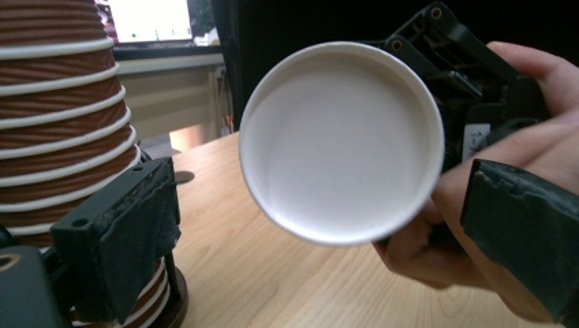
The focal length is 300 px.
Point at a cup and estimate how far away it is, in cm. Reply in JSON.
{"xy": [343, 133], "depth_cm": 8.1}
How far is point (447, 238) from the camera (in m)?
0.129
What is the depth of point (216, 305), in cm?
24.8
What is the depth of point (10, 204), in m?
0.139
